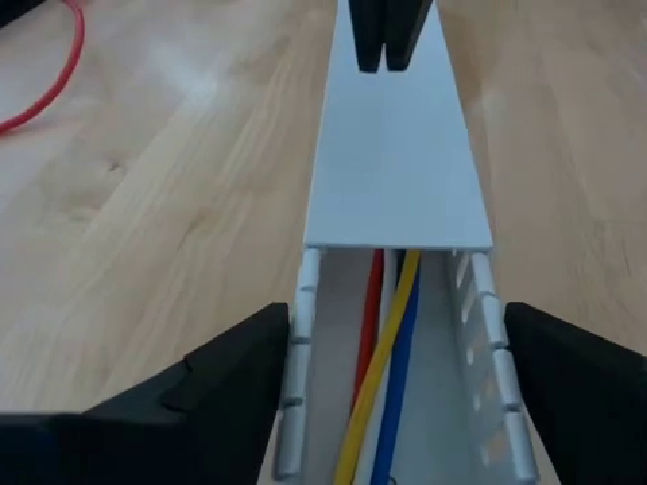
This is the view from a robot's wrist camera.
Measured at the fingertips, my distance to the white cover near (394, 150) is 6 centimeters.
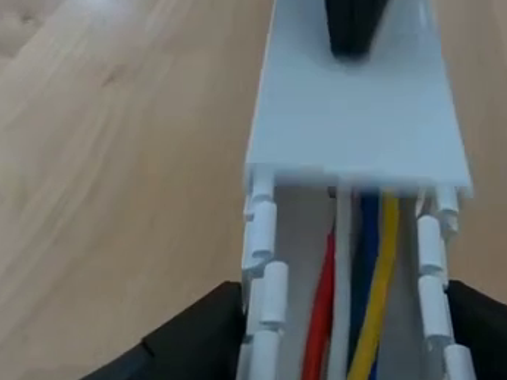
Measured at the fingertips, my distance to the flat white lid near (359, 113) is 5 centimeters.
